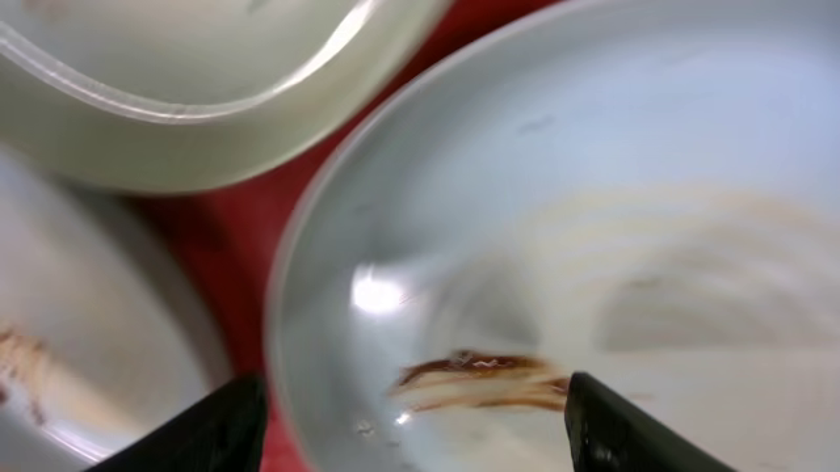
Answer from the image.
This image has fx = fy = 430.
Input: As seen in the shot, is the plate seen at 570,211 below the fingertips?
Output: No.
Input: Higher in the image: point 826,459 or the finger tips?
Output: In the image, the finger tips appear higher than point 826,459.
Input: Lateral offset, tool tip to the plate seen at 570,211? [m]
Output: From here, 0.035 m to the right.
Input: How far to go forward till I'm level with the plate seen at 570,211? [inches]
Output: 0.8 in.
